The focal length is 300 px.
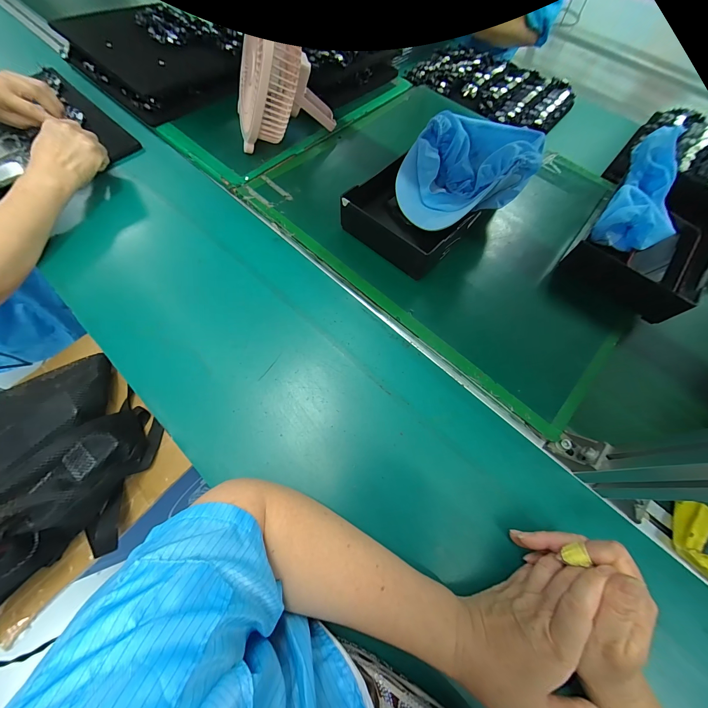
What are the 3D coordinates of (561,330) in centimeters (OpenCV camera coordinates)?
(29.7, -3.3, 43.0)

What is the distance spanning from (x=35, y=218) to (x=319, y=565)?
23.43 inches

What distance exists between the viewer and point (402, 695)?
0.748 ft

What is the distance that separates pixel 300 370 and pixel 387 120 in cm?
54.7

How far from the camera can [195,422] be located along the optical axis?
1.209 ft

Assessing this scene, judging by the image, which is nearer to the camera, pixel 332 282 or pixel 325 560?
pixel 325 560

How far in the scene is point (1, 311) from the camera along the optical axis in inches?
23.62

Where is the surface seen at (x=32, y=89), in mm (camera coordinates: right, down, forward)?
(-516, -424, 482)

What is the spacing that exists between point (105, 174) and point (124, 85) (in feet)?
0.614

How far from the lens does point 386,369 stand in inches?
16.03

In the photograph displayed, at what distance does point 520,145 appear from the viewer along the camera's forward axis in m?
0.393

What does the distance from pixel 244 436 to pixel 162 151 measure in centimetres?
55.3

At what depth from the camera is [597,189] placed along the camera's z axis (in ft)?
1.756

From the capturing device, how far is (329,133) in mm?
580

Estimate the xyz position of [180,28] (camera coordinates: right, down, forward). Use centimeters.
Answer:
(-34.3, -64.4, 59.4)

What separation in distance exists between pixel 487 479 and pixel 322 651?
23.1 cm

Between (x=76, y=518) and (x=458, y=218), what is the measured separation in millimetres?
662

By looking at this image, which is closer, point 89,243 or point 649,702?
point 649,702

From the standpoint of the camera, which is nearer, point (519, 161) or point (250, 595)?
point (250, 595)

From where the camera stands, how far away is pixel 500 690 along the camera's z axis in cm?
22.8

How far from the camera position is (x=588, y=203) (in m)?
0.521

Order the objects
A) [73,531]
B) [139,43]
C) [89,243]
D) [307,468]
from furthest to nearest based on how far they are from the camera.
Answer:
1. [139,43]
2. [89,243]
3. [73,531]
4. [307,468]

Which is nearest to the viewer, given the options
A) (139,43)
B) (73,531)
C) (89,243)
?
(73,531)
